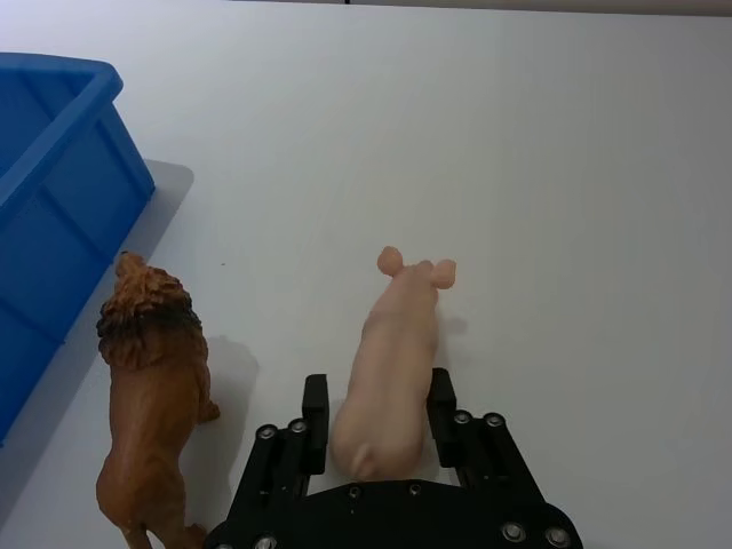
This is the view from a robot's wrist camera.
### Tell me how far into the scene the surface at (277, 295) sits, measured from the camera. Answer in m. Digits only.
0.222

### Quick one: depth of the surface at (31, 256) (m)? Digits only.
0.185

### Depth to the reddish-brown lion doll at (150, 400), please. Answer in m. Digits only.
0.142

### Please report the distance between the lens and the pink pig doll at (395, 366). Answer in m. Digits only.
0.158

